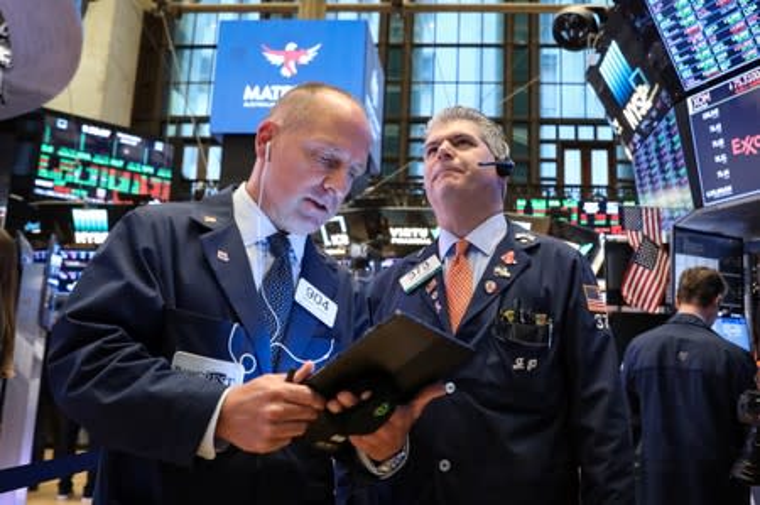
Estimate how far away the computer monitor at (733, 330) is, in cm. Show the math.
Opposite edges: (712, 326), (750, 348)
True size ≈ 31.6 cm
Size in pixels = √((750 − 712)² + (348 − 326)²) = 44 px
Focal length ≈ 690 px
Depth = focal length × true size / size in pixels = 690 × 31.6 / 44 = 495.5 cm
